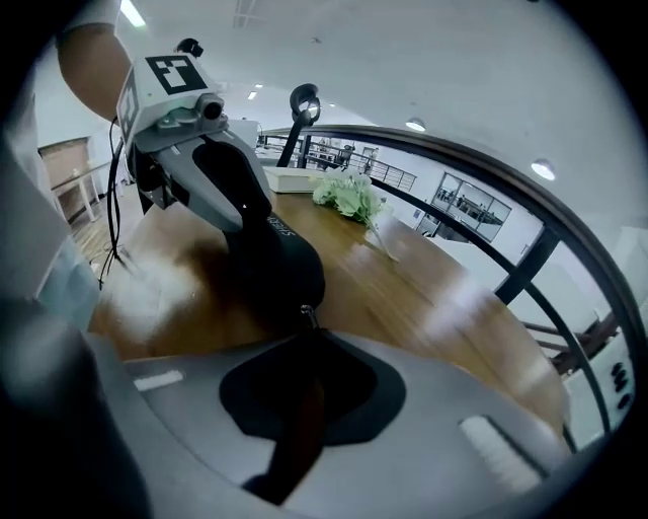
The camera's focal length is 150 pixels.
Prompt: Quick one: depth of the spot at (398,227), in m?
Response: About 0.362 m

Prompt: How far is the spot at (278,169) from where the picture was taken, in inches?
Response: About 16.8 in

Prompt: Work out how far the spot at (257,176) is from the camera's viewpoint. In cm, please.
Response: About 14.2 cm

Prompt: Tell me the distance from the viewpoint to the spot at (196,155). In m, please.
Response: About 0.097 m

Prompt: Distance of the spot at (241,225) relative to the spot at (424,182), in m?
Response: About 6.642 m

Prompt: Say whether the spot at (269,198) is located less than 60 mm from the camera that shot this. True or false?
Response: False

